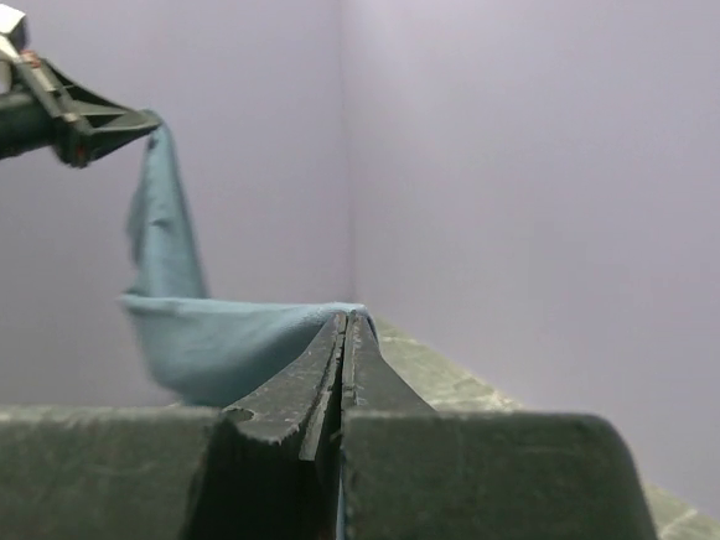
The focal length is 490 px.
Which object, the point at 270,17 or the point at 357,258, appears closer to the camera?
the point at 270,17

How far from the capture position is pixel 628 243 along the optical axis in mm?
691

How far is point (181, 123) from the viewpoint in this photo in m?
0.845

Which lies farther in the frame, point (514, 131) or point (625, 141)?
point (514, 131)

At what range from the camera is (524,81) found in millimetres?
727

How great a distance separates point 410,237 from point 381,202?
0.107 metres

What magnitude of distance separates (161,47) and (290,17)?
0.256 metres

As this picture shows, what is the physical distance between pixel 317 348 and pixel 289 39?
94.0 cm

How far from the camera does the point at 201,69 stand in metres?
0.836

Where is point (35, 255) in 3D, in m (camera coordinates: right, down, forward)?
(-0.510, -0.022, 0.765)

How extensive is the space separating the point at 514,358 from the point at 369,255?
420 millimetres

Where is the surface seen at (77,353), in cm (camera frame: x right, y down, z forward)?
(-49.9, 14.8, 86.1)

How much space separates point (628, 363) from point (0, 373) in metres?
1.004

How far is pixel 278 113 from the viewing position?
96.3cm

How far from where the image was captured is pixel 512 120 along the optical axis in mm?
766

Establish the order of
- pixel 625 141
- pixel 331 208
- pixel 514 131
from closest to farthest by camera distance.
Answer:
pixel 625 141
pixel 514 131
pixel 331 208

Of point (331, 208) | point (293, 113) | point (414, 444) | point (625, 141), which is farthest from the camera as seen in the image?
point (331, 208)

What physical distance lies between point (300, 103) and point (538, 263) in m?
0.560

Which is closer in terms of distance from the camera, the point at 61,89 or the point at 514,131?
the point at 61,89

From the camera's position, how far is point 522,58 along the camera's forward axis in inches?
28.28

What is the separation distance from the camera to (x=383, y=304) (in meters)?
1.206

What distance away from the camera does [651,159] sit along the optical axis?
63.0 cm

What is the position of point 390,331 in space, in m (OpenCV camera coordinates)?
(0.074, 0.146, 1.170)
